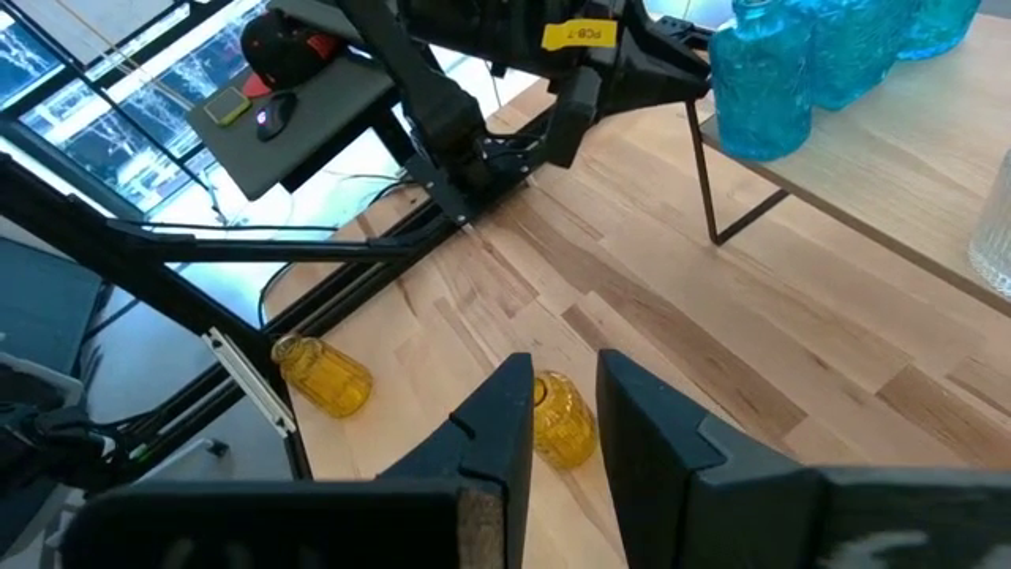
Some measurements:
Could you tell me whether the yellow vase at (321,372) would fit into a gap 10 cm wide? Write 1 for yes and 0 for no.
1
